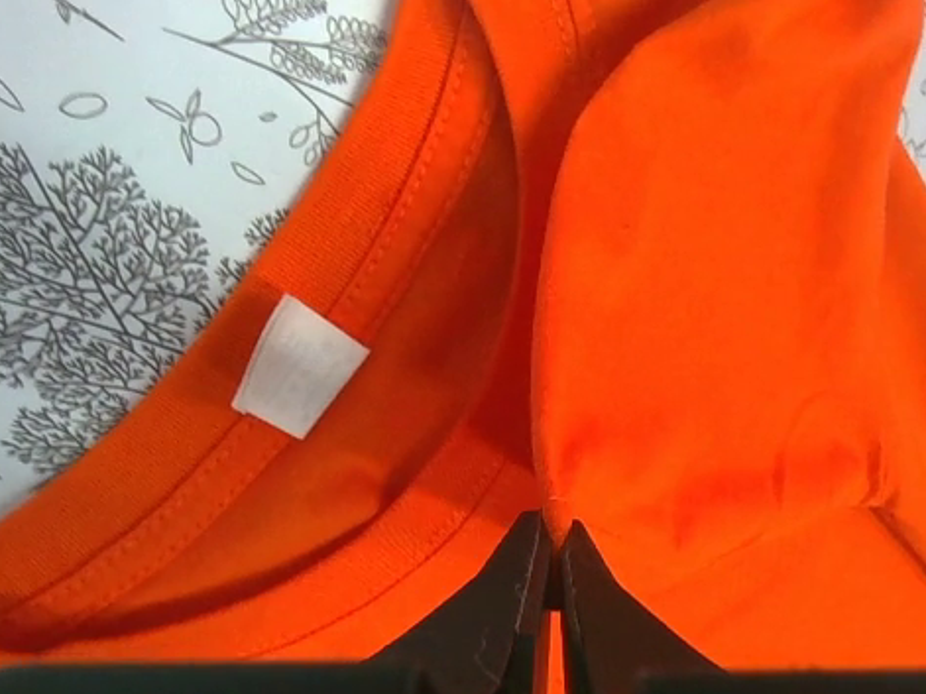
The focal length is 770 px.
Taking the orange cloth located at (626,234) as reference, the small white label appears on the left side in the photo.
Vertical direction of the small white label from the orange cloth located at (626,234) in the frame: down
